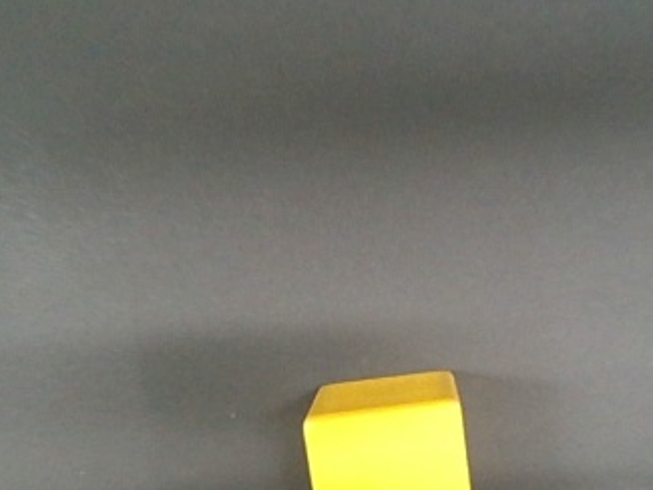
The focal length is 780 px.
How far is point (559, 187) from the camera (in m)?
0.283
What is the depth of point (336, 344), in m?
0.294
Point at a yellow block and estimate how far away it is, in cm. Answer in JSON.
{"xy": [382, 438], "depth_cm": 24.6}
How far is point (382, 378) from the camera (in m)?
0.295
